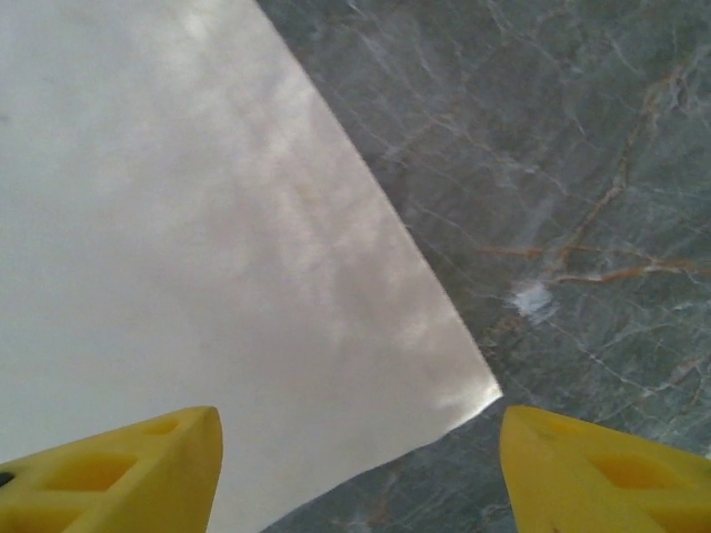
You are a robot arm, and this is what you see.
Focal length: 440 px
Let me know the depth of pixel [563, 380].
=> roughly 14.6 cm
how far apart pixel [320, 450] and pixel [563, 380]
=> roughly 8.6 cm
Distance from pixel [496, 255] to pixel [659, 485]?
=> roughly 8.0 cm
